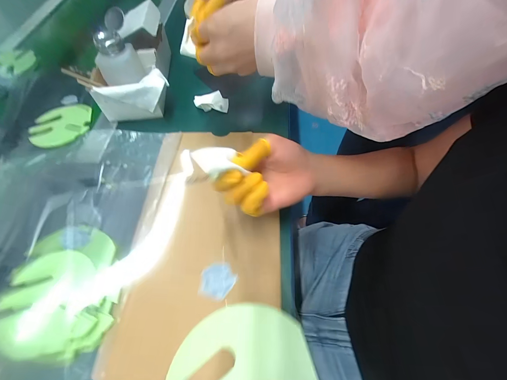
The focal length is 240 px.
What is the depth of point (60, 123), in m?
0.42
